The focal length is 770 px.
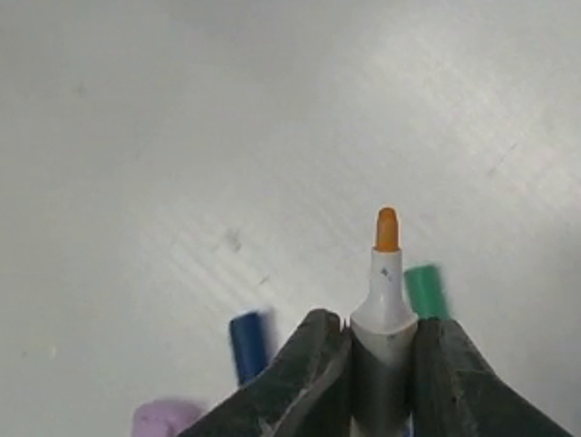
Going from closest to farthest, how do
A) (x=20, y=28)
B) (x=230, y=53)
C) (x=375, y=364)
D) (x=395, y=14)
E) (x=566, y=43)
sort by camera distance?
1. (x=375, y=364)
2. (x=566, y=43)
3. (x=395, y=14)
4. (x=230, y=53)
5. (x=20, y=28)

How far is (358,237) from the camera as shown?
10.65 inches

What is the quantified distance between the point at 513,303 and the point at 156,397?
0.457 feet

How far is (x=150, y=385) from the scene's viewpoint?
298 mm

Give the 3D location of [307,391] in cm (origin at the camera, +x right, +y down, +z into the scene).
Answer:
(0.2, 2.2, 9.8)

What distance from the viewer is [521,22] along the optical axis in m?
0.253

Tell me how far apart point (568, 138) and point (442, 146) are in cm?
4.3

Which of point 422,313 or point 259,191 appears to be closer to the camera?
point 422,313

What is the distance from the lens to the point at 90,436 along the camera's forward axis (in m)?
0.306

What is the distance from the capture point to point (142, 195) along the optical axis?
0.995 ft

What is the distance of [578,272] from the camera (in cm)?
24.2

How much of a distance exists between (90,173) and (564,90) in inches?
7.20

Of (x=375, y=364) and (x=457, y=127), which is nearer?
(x=375, y=364)

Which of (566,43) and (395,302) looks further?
(566,43)

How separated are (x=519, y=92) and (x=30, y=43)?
19.8cm

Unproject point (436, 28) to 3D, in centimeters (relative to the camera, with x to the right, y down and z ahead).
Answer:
(5.1, -6.7, 26.4)

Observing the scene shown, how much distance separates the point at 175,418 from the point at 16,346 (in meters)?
0.080

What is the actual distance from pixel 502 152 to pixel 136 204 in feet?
0.461

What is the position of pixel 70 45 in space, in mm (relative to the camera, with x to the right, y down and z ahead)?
(-86, -69, 319)

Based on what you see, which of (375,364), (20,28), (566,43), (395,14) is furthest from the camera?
(20,28)

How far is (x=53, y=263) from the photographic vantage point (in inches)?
12.46

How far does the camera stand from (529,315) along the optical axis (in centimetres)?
24.7

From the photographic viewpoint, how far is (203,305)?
0.957 ft
